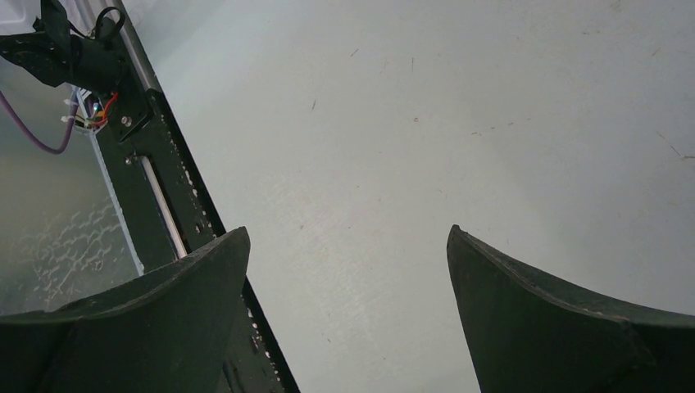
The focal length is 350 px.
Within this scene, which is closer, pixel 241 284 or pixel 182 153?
pixel 241 284

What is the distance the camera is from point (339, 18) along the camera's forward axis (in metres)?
0.391

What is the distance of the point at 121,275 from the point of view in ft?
1.508

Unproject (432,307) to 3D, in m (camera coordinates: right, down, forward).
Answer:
(0.074, 0.101, 0.320)

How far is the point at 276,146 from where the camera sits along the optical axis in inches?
15.81

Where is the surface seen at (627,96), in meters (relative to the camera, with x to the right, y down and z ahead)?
(0.225, -0.082, 0.285)

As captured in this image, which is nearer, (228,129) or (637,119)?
(637,119)

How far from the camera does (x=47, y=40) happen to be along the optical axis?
0.388m

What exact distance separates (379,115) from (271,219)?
0.162m

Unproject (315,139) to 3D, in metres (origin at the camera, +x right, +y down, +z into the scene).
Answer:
(-0.039, -0.062, 0.385)

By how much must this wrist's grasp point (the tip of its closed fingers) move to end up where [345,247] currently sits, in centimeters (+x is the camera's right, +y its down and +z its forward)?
(-0.4, 3.5, 20.8)

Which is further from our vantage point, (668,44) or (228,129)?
(228,129)

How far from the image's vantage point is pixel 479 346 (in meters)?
0.112

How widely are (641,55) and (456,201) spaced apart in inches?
7.41

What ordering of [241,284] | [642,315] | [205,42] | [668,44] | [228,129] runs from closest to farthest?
1. [642,315]
2. [241,284]
3. [668,44]
4. [228,129]
5. [205,42]

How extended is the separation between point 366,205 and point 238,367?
227 millimetres

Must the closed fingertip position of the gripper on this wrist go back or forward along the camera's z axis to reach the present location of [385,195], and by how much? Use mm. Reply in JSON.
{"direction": "forward", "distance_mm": 199}

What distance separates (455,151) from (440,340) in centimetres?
17.2

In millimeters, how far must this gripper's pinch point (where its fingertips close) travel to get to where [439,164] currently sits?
208

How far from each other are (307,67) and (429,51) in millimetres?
135

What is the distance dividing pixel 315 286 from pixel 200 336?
26.9 cm

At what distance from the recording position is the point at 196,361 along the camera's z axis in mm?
97

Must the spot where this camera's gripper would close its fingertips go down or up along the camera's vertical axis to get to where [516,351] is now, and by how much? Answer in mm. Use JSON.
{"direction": "down", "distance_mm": 22}

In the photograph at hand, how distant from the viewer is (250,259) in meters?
0.397

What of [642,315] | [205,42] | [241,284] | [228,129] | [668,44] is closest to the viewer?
[642,315]

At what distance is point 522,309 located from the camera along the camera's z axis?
0.085 metres

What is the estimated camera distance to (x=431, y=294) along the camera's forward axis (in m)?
0.322
